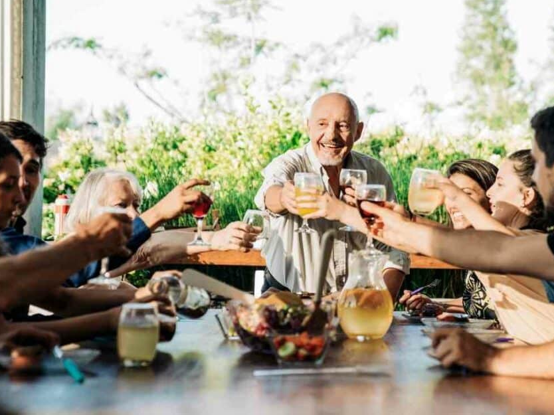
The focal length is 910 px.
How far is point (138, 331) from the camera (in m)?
2.17
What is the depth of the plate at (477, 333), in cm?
279.1
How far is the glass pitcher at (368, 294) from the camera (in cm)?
271.1
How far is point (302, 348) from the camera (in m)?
2.16
